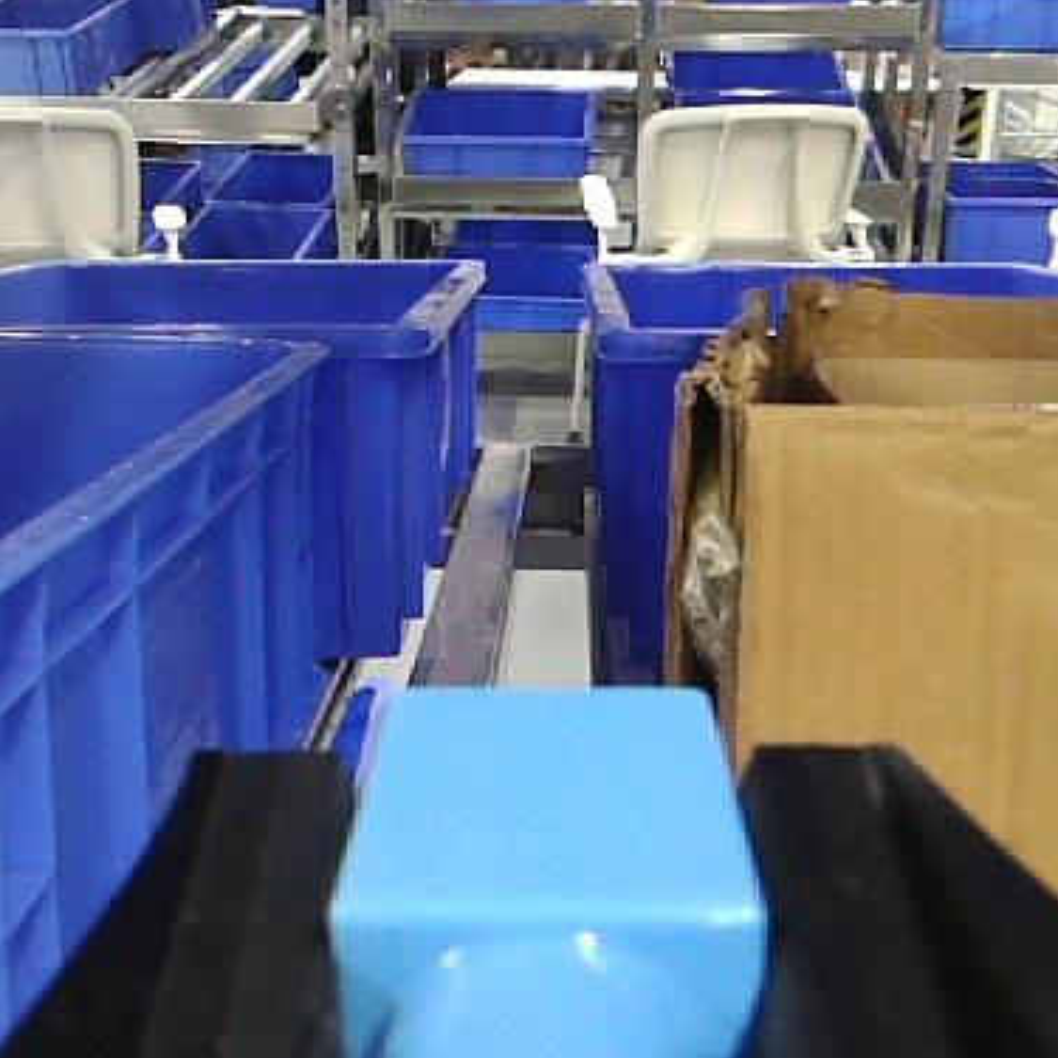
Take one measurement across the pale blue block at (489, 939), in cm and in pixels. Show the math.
True span ≈ 2.7 cm
Endpoints: (331, 939), (763, 939)
Span in the image = 763 − 331 = 432 px
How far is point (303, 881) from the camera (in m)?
0.092
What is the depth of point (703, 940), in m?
0.089
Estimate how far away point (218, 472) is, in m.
0.455
